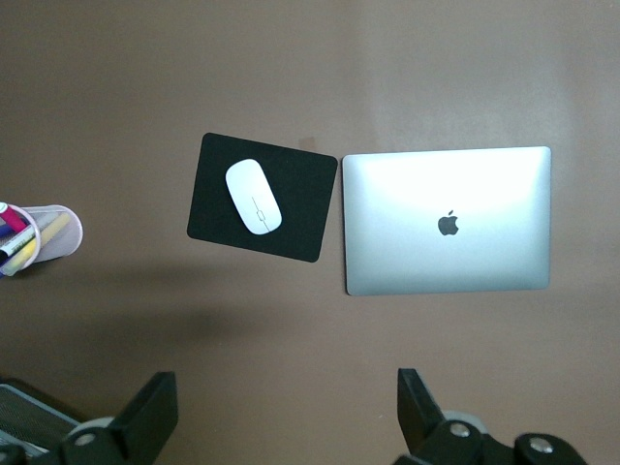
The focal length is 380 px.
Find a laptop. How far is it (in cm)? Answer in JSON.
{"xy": [447, 220], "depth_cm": 55.6}
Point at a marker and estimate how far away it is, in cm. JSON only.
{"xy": [7, 213], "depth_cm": 48.6}
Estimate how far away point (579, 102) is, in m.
0.537
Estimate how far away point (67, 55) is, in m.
0.557
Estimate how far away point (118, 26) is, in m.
0.550
